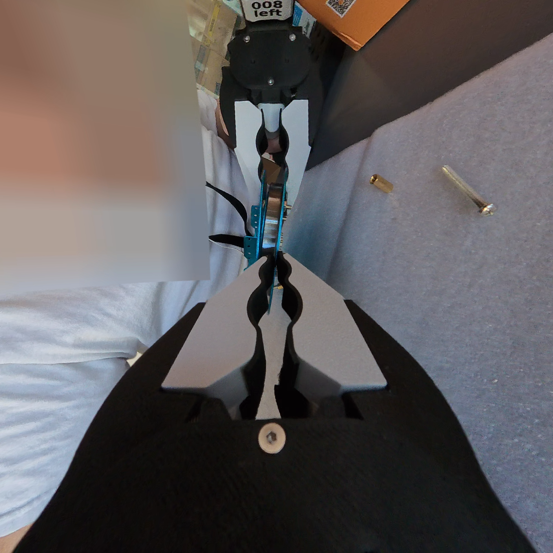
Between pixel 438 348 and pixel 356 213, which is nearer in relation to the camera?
pixel 438 348

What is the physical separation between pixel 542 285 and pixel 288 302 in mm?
88

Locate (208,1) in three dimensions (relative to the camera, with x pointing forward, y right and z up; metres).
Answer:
(1.913, -0.556, 2.260)

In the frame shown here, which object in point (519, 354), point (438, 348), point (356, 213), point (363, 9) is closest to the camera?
point (519, 354)

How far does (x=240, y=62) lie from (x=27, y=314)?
12.65 inches

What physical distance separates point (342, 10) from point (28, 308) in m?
0.416

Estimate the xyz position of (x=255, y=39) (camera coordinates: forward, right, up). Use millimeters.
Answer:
(202, -18, 206)

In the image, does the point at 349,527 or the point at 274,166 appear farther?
the point at 274,166

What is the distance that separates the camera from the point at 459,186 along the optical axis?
0.111 m

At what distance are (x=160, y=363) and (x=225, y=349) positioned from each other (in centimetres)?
2.0

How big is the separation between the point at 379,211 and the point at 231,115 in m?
0.159

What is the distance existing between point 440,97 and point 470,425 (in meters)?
0.171

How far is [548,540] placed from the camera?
0.064 metres

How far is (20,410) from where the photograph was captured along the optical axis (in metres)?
0.234

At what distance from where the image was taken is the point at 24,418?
0.770ft

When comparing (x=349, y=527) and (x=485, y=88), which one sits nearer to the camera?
(x=349, y=527)

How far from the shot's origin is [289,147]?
0.691 ft

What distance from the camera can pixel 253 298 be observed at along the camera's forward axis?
0.099 m

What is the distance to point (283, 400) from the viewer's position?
18.5cm

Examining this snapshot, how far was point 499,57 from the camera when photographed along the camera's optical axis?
4.49 inches

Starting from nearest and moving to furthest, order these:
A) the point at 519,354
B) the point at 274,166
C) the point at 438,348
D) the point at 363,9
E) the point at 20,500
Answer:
the point at 519,354 < the point at 438,348 < the point at 363,9 < the point at 20,500 < the point at 274,166

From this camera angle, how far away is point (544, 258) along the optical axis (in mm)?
80

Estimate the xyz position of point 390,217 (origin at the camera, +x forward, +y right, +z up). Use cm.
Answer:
(14.5, 7.1, 3.7)
